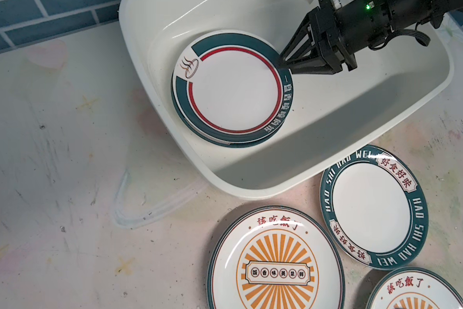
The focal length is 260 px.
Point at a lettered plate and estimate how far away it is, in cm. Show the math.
Position in the image: (276, 284)
Endpoints: (207, 287), (343, 287)
Apparent size = 343 - 207 = 136 px
Real size ≈ 17.8 cm
Depth = focal length * real size / apparent size = 260 * 17.8 / 136 = 34.0 cm
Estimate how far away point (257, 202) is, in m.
0.38
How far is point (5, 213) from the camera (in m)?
0.31
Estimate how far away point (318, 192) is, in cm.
40.3
